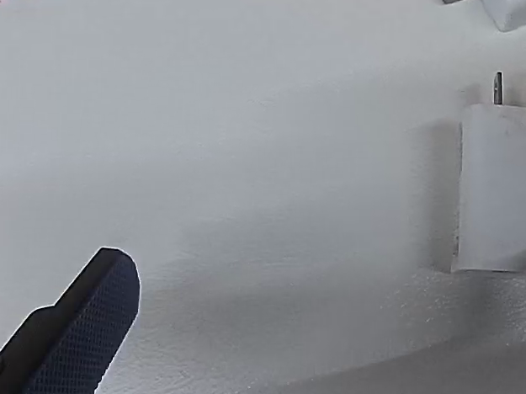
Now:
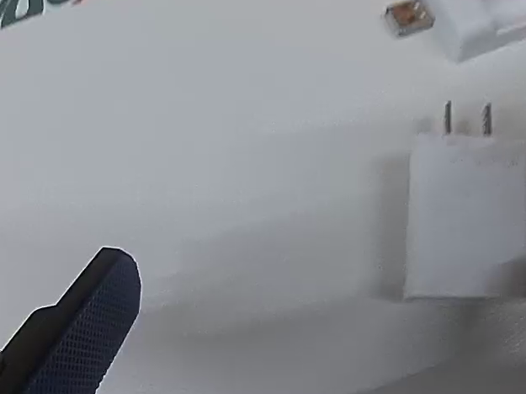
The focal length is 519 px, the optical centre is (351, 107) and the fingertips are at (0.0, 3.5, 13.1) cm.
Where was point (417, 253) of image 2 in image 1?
[470, 227]
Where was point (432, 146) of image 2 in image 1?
[485, 117]
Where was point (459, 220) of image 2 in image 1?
[512, 194]
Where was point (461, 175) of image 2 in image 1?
[514, 149]
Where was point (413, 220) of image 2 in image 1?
[465, 193]
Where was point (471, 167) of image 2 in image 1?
[524, 140]
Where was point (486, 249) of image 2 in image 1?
out of view
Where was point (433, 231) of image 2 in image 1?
[485, 205]
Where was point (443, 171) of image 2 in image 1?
[496, 144]
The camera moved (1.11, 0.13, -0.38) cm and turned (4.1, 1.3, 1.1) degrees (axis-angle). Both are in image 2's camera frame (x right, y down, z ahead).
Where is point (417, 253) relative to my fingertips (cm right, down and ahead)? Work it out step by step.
Same point in image 1: (470, 227)
Lens distortion: small
Without the rotation = (470, 227) rotated by (-4.1, -1.3, -1.1) degrees = (462, 264)
Shift in x = 462 - 417 = 45 px
Pixels from centre = 462 - 351 = 111 px
Depth = (focal length * move right - pixels from centre * move ahead) / shift = (519 * 1.11 - 111 * (-0.38)) / 45 = (576.09 - (-42.18)) / 45 = 618.27 / 45 = 13.7 cm
Right of the camera: about 1.8 cm
Down from the camera: about 4.0 cm
Offset = (right, down, depth) - fingertips = (1.8, 4.0, 13.7) - (0.0, 3.5, 13.1) = (1.8, 0.5, 0.6) cm
Between the fingers? yes
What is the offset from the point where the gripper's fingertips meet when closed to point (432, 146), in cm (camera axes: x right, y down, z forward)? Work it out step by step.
Same point in image 1: (485, 117)
Lens distortion: small
Without the rotation = (485, 117) rotated by (-4.1, -1.3, -1.1) degrees = (474, 152)
Shift in x = 474 - 432 = 42 px
Pixels from centre = 474 - 351 = 123 px
Depth = (focal length * move right - pixels from centre * move ahead) / shift = (519 * 1.11 - 123 * (-0.38)) / 42 = (576.09 - (-46.74)) / 42 = 622.83 / 42 = 14.8 cm
Right of the camera = (x - centre x) * depth / focal length = (432 - 351) * 14.8 / 519 = 2.3 cm
Down from the camera = (y - centre y) * depth / focal length = (146 - 107) * 14.8 / 519 = 1.1 cm
Offset = (right, down, depth) - fingertips = (2.3, 1.1, 14.8) - (0.0, 3.5, 13.1) = (2.3, -2.4, 1.7) cm
Between the fingers? no
